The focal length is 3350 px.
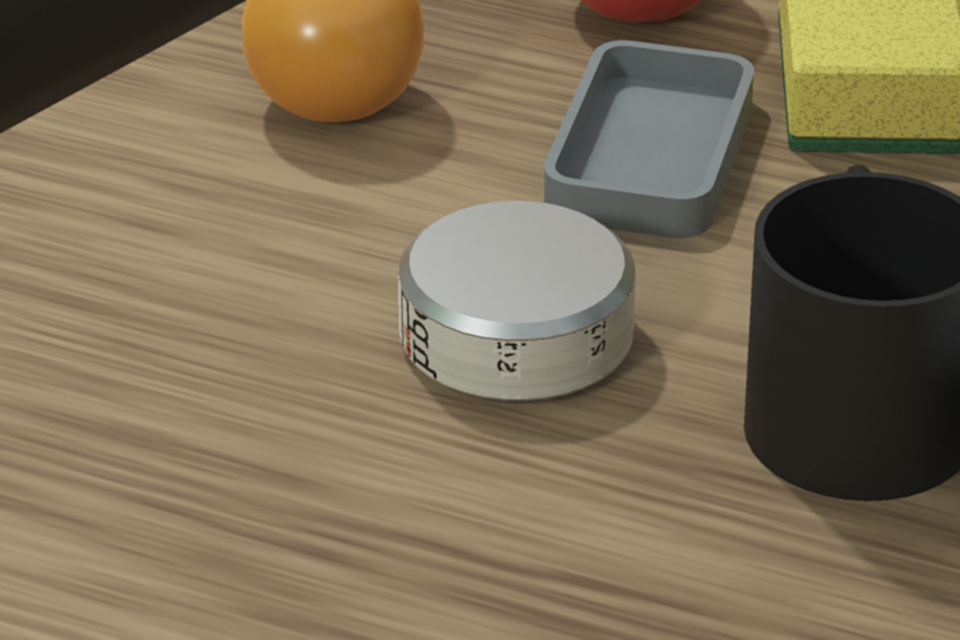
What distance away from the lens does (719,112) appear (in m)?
1.337

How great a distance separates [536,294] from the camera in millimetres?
1180

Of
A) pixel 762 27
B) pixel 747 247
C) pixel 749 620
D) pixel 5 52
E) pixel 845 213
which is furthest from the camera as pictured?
pixel 762 27

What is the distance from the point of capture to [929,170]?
1308 mm

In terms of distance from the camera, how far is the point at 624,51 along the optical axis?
135.2 centimetres

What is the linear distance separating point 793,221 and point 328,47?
0.748 feet

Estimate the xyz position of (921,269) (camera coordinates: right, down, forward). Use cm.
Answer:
(15.4, -1.8, 117.0)

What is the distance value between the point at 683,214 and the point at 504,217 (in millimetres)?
81

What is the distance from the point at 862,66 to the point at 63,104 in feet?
1.052

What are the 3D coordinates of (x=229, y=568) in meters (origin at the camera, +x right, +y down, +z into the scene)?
(-0.083, 0.083, 1.113)

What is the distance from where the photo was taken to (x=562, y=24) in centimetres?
140.0

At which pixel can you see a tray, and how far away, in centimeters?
(651, 137), 132.2 centimeters

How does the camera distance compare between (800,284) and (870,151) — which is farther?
(870,151)

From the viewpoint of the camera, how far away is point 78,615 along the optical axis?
1093mm

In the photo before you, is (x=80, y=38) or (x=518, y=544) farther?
(x=518, y=544)

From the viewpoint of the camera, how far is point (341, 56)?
1295 mm

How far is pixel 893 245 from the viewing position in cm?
117.0

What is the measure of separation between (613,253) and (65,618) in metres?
0.245

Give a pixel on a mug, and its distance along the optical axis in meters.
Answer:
(851, 359), 1.107 meters
